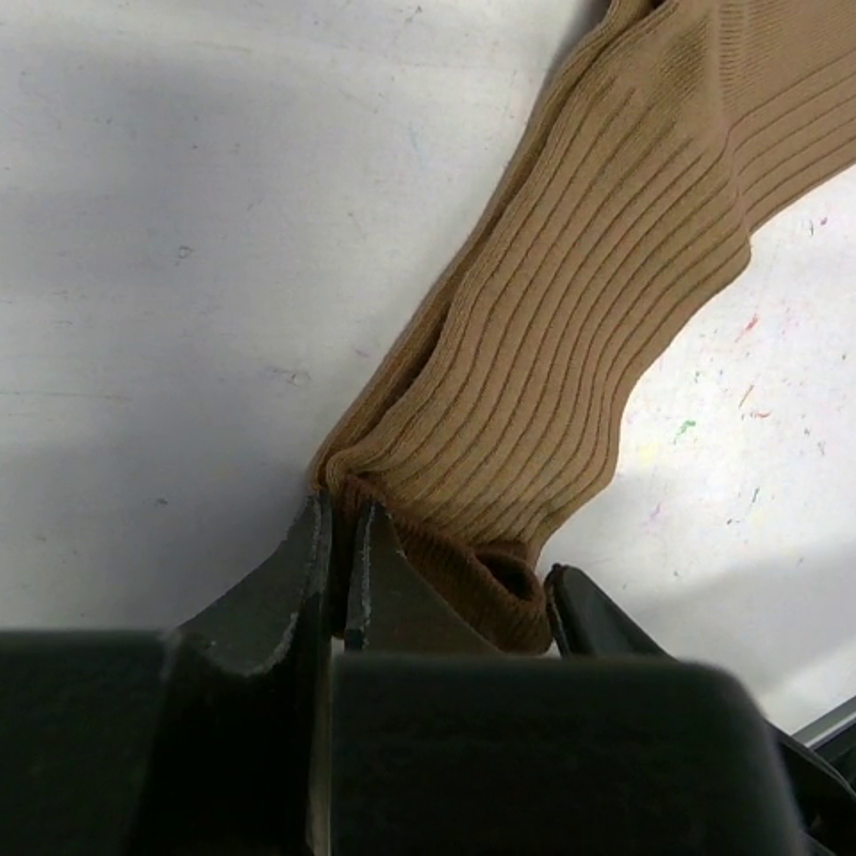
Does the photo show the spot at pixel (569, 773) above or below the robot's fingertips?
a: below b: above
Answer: a
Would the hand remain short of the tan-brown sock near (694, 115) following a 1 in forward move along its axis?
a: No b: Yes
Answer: b
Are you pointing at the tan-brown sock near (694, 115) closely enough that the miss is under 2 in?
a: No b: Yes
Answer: a
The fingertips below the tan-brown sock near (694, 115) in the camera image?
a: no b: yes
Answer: b
